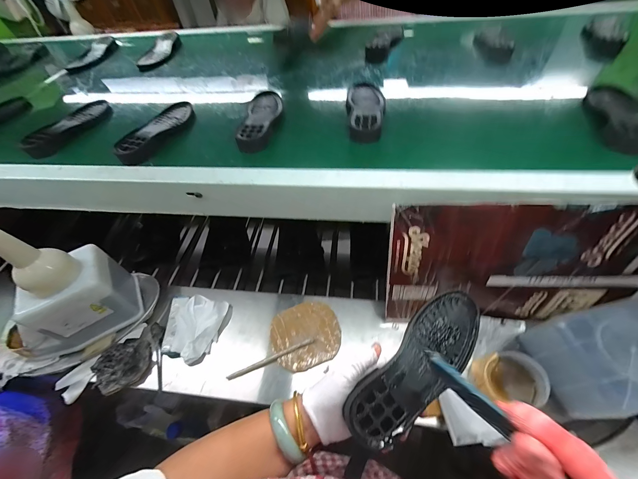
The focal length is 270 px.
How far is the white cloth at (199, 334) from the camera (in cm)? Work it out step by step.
Edges: (205, 297), (188, 366)
Real size ≈ 16.5 cm
Size in the image = √((205 - 188)² + (366 - 297)²) = 71 px
Distance from the camera = focal length × real size / size in the image = 270 × 16.5 / 71 = 62.7 cm
